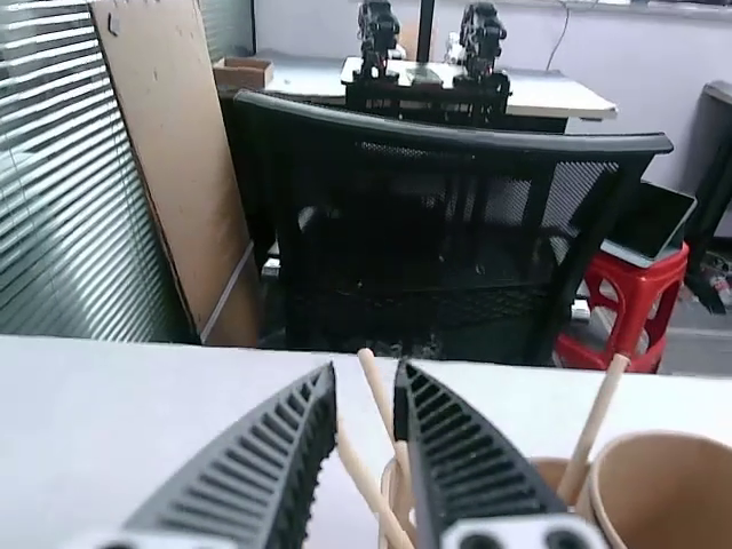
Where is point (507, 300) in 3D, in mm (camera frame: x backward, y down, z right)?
(-771, 36, 209)

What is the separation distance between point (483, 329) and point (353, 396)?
39.7 cm

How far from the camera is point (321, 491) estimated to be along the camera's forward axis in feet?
1.23

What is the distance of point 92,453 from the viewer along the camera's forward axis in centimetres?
39.4

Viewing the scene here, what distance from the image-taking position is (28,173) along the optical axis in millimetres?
746

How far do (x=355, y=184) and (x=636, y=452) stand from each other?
477 millimetres

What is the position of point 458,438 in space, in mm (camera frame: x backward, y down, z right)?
(-100, 32, 18)

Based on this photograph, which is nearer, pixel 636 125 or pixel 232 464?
pixel 232 464

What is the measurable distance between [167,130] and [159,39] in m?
0.18

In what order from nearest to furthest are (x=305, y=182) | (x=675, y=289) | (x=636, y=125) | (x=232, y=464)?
1. (x=232, y=464)
2. (x=305, y=182)
3. (x=675, y=289)
4. (x=636, y=125)

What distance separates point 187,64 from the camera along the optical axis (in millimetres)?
1195

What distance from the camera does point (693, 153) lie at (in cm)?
213.1

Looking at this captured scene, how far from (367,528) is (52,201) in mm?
719

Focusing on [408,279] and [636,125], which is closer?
[408,279]

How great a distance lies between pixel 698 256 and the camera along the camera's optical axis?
2078 millimetres

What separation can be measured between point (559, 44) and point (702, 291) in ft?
3.59

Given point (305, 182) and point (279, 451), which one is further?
point (305, 182)

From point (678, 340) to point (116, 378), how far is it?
5.941ft

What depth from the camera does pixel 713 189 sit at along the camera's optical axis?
1.97m

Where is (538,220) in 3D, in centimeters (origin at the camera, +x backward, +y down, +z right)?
(-64.7, -7.0, 21.4)

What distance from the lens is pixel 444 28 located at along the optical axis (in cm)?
192.8

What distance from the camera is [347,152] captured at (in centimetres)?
58.6

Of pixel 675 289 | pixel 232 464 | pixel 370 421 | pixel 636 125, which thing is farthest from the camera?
pixel 636 125
